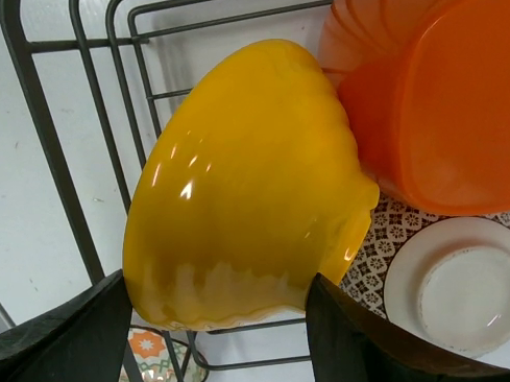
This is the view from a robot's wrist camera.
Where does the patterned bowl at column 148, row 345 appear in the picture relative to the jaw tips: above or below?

below

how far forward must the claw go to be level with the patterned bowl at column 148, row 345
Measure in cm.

5.4 cm

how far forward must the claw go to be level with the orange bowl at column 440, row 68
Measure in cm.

4.5 cm

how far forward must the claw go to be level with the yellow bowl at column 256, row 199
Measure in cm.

0.7 cm

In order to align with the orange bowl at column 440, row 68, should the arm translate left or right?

right

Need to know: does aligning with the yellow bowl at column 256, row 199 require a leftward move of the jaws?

nope

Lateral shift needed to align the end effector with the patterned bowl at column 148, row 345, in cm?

left 6.1 cm

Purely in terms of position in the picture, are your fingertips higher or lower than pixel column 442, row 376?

higher

